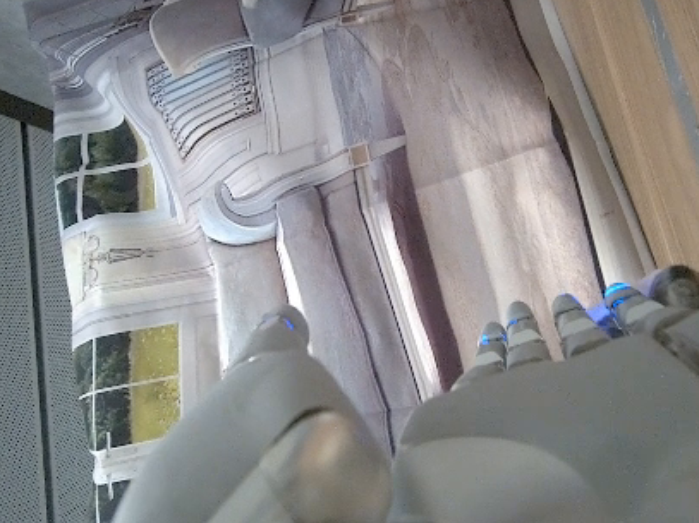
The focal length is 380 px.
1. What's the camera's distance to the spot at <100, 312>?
Relative to the camera, the spot at <100, 312> sits at a depth of 678mm.
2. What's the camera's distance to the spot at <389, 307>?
Relative to the camera, the spot at <389, 307> sits at a depth of 458mm.
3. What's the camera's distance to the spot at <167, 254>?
Relative to the camera, the spot at <167, 254> sits at a depth of 696mm.
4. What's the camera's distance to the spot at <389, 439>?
Relative to the camera, the spot at <389, 439> sits at a depth of 488mm.
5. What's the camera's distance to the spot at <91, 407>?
Relative to the camera, the spot at <91, 407> sits at a depth of 649mm.
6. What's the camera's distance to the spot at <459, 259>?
Relative to the camera, the spot at <459, 259> sits at a depth of 409mm.
